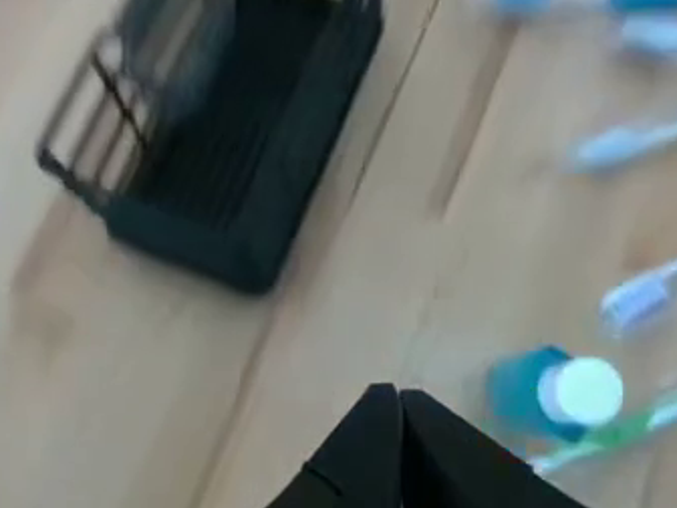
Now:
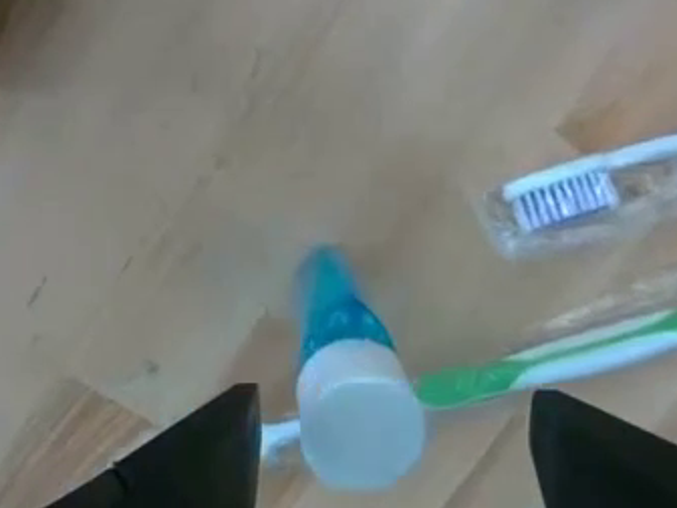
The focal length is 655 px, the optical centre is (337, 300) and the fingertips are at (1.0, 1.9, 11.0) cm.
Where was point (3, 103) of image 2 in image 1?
[294, 317]
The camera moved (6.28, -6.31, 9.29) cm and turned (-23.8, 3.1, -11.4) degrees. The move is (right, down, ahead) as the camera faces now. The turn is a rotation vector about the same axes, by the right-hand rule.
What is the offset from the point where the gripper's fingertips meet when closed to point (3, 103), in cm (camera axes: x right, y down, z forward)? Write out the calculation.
Same point in image 1: (294, 317)
Lens distortion: small
Corrected for the turn = (294, 317) rotated by (23.8, -3.1, 11.4) degrees = (279, 18)
Parallax in x = 279 - 3 = 276 px
Pixels from centre = 279 - 337 = -58 px
Depth = (focal length * move right - pixels from centre * move ahead) / parallax = (655 * 6.28 - (-58) * 9.29) / 276 = (4113.4 - (-538.82)) / 276 = 4652.22 / 276 = 16.9 cm
Right of the camera = (x - centre x) * depth / focal length = (3 - 337) * 16.9 / 655 = -8.6 cm
Down from the camera = (y - centre y) * depth / focal length = (103 - 300) * 16.9 / 655 = -5.1 cm
Offset = (right, down, depth) - fingertips = (-8.6, -5.1, 16.9) - (1.0, 1.9, 11.0) = (-9.6, -7.0, 5.9) cm
Would closing now pinch that exact spot? no
